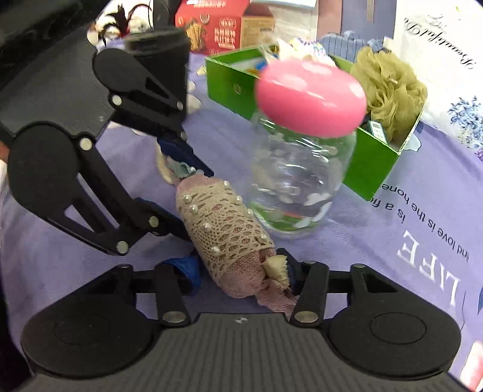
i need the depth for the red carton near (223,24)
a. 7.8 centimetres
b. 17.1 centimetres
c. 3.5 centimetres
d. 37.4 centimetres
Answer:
d
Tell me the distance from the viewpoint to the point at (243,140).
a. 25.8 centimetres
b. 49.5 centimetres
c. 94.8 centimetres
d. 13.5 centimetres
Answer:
a
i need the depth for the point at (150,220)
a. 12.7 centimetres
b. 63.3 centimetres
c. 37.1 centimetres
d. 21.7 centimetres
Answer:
a
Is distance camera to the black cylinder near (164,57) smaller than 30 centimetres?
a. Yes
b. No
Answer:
a
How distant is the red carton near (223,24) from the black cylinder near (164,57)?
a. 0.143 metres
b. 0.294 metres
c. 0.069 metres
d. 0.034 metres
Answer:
b
